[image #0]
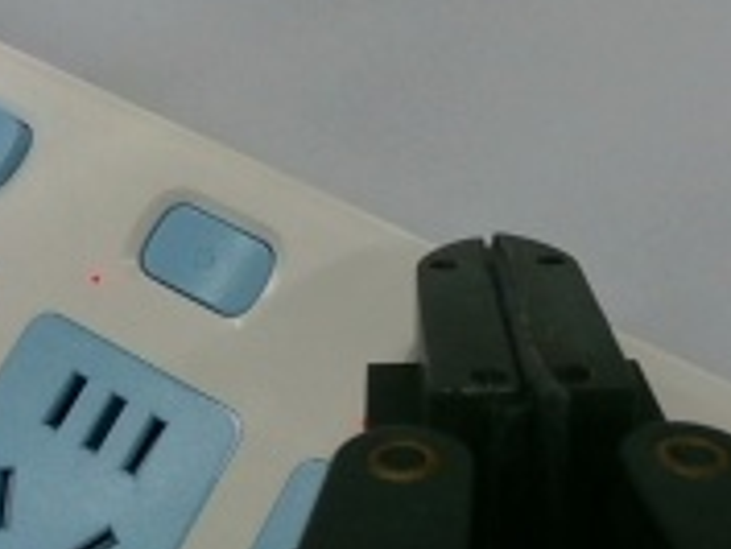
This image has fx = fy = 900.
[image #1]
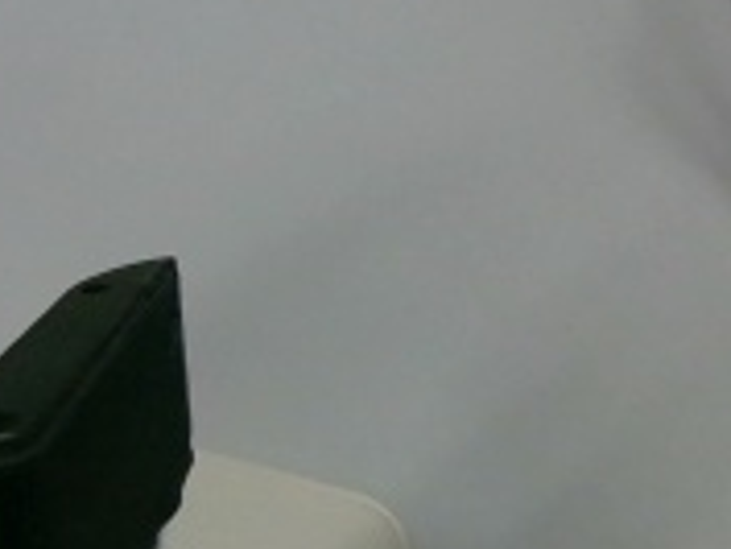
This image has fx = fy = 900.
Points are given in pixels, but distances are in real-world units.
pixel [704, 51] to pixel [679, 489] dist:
13.3 cm.
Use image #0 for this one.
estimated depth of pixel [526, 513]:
8.0 cm.
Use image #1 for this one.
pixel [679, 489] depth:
17.6 cm.
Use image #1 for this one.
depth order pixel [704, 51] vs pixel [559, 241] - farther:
Pixel [704, 51].
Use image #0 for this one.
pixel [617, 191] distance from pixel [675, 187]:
1.0 cm.
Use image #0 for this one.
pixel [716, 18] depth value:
15.3 cm.
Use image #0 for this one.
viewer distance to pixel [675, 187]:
14.6 cm.
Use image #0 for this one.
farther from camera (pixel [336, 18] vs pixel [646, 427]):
Pixel [336, 18].
